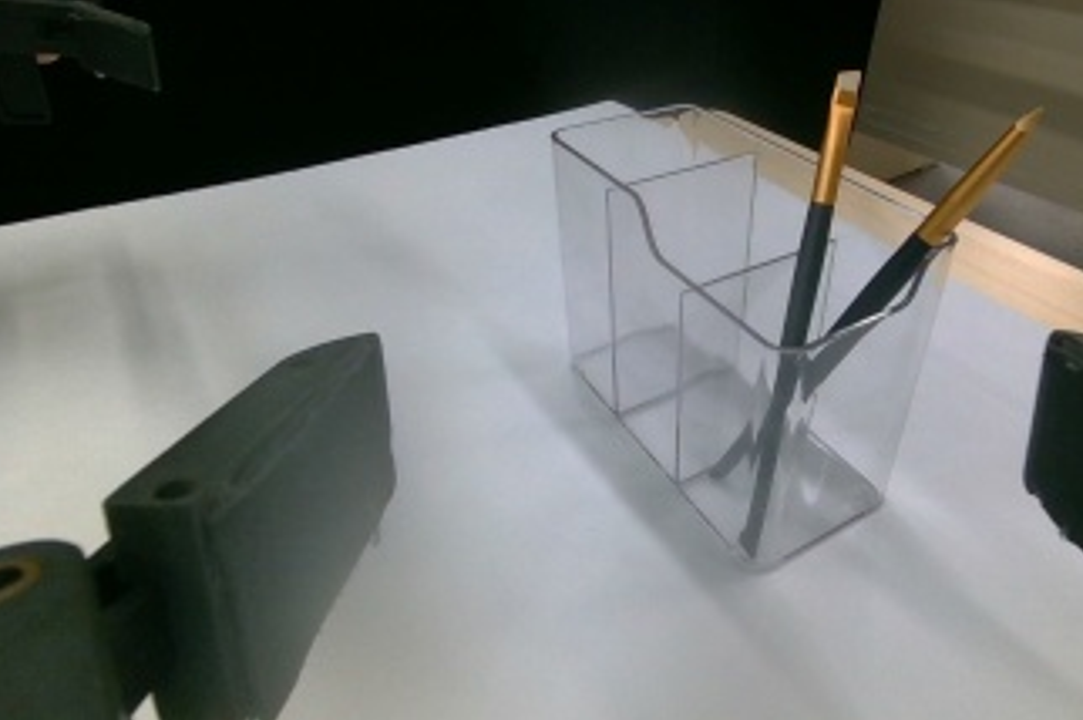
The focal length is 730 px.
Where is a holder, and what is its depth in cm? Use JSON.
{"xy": [768, 422], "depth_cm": 18.7}
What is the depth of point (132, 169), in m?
0.753
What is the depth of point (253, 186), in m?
0.456
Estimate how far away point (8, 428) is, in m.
0.275
